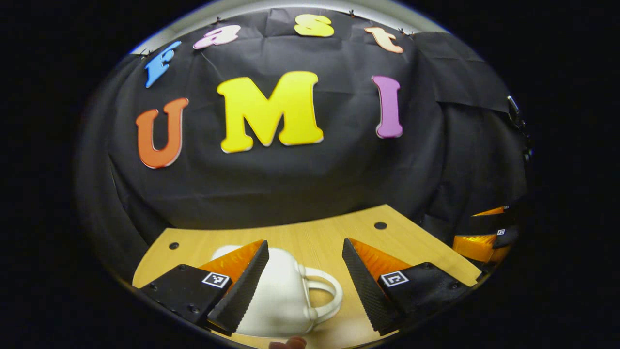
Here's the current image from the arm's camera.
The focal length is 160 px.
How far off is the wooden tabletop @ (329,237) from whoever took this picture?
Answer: 47.0 cm
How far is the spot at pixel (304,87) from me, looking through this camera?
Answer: 40.8 cm
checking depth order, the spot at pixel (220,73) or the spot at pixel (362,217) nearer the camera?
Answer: the spot at pixel (220,73)
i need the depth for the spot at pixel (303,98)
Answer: 42.1 cm
